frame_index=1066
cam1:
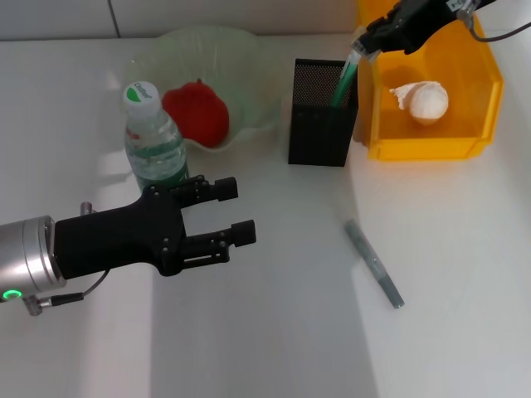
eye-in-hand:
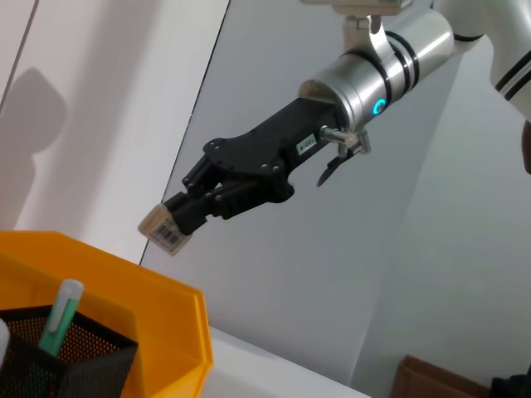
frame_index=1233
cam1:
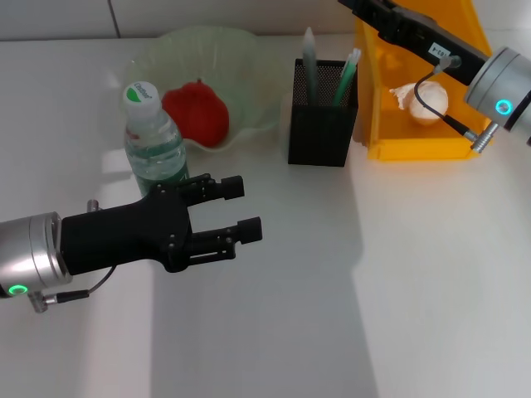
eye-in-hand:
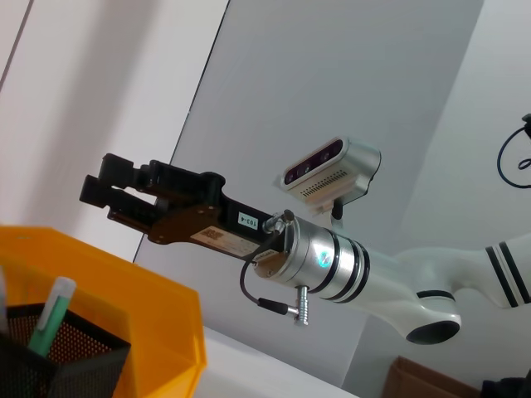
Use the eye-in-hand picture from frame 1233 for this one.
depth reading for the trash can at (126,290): 19.5 inches
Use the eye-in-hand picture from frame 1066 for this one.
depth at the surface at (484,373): 102.5 inches
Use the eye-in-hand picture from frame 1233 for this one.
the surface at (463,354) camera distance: 104.0 inches
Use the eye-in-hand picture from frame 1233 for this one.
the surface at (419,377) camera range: 103.9 inches
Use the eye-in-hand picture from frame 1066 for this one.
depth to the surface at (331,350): 32.2 inches
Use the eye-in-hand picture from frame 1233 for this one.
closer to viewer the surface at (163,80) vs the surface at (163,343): The surface at (163,343)
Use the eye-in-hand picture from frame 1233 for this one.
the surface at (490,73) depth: 102.3 inches
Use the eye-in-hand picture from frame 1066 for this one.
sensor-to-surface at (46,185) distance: 23.5 inches
